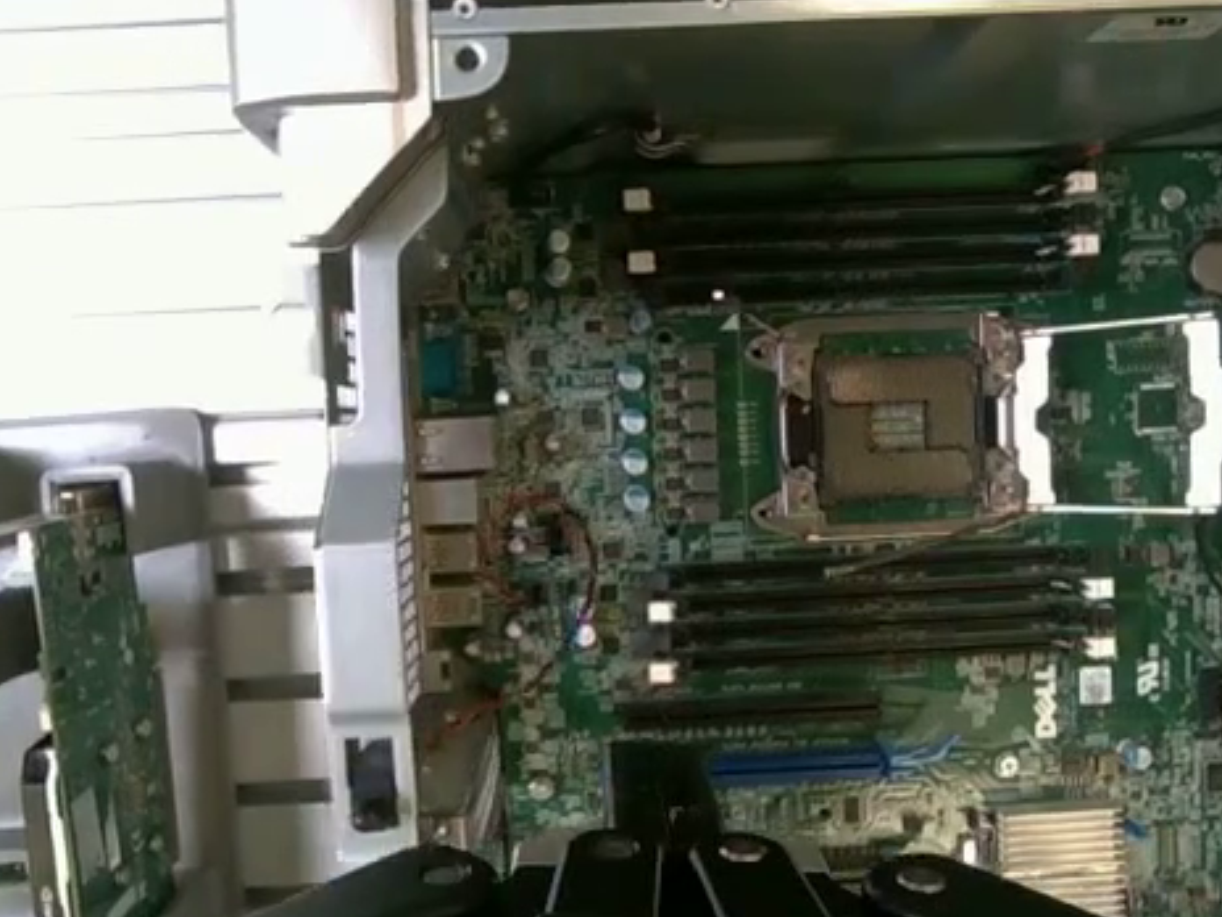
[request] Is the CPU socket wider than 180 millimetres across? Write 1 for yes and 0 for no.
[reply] 0
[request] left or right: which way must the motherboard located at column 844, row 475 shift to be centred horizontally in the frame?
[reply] Left
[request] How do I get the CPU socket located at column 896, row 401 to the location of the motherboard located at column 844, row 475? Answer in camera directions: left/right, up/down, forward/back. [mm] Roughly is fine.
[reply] Left 18 millimetres; down 25 millimetres; forward 1 millimetre
